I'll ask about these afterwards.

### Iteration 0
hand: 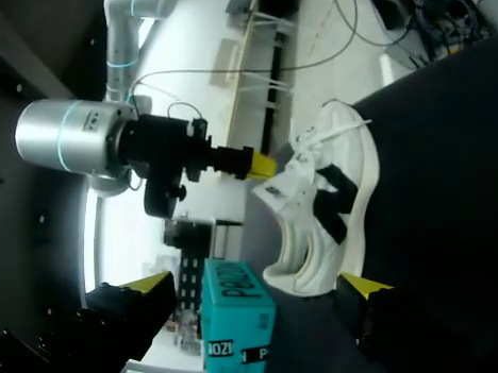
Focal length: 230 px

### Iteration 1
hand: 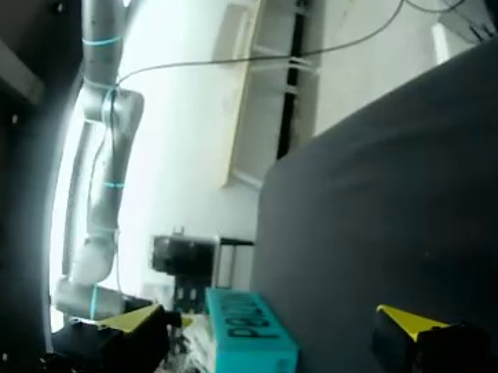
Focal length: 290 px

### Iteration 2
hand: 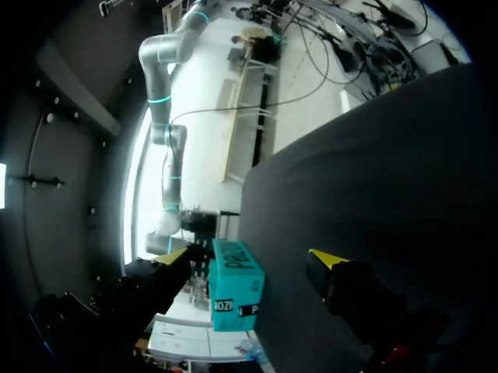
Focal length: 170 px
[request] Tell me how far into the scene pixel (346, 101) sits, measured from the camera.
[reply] Roughly 108 centimetres.
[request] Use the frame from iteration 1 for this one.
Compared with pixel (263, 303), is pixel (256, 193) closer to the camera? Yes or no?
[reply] No
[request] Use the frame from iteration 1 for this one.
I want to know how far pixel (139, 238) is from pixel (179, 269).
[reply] Looks like 64 centimetres.
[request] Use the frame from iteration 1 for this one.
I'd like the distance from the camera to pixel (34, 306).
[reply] I'd say 240 centimetres.
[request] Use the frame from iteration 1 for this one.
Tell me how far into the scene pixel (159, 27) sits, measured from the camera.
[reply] The camera is 328 centimetres from pixel (159, 27).
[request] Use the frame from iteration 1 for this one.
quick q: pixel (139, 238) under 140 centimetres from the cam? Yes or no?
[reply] No
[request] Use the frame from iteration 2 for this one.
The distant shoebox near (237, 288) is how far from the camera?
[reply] Around 47 centimetres.
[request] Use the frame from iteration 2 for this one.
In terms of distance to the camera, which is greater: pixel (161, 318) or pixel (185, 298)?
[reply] Pixel (185, 298) is the farther one.
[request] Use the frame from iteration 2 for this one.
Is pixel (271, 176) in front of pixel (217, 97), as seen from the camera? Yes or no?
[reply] Yes
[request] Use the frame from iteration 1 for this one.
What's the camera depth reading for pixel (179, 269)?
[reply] Roughly 273 centimetres.
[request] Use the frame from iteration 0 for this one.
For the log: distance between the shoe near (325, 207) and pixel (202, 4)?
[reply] ~484 centimetres
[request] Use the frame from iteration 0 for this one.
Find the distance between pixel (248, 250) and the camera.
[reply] Its depth is about 85 centimetres.
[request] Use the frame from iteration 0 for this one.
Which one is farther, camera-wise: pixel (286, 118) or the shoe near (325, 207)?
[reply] Pixel (286, 118) is further away.
